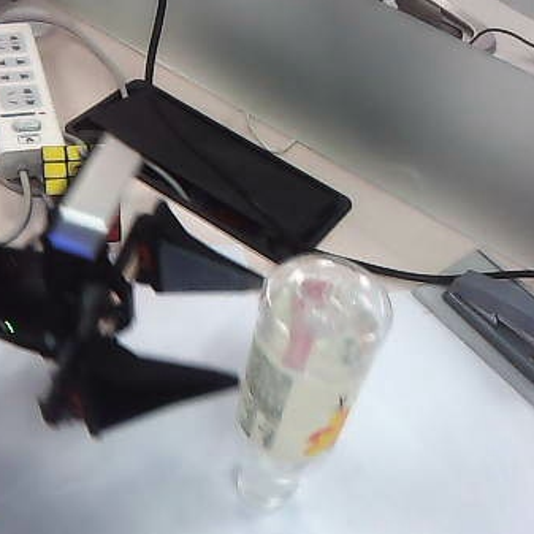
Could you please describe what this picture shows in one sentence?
A black robotic gripper is next to an upside-down clear bottle with a label on a white surface, with a black tray-like object, a white power strip, a yellow-faced puzzle cube and some cables behind it.
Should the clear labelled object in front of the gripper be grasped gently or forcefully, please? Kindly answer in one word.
Gently
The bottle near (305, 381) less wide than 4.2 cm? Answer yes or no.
no
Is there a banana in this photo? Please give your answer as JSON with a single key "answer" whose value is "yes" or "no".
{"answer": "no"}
